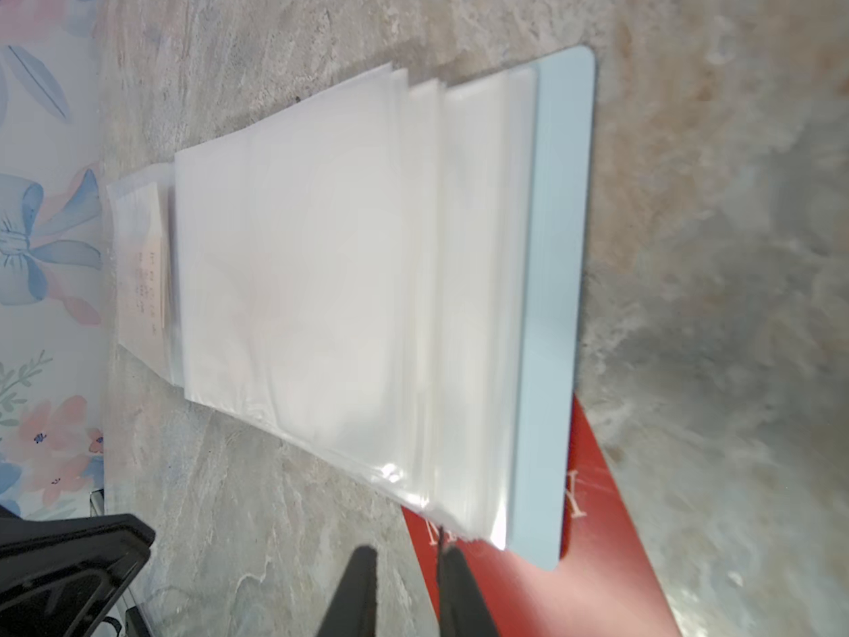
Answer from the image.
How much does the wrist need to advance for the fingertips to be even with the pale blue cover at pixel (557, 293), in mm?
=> 63 millimetres
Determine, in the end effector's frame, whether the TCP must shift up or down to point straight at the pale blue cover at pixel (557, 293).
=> up
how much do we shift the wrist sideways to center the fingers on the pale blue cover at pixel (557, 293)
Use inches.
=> right: 1.6 inches
